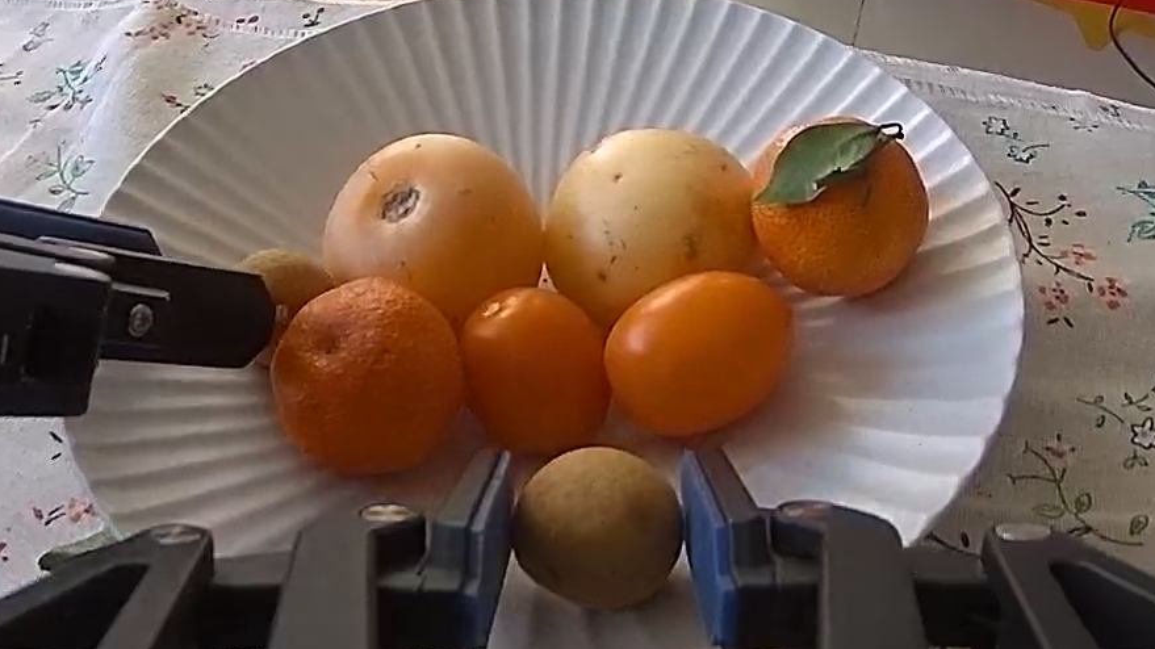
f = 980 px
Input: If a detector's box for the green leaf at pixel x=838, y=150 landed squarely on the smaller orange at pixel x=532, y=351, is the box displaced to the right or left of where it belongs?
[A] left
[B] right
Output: A
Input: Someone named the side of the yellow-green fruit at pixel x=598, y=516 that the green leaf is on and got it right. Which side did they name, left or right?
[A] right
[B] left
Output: A
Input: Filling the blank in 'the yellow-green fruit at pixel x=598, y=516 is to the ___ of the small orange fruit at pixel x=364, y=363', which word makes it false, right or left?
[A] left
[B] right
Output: A
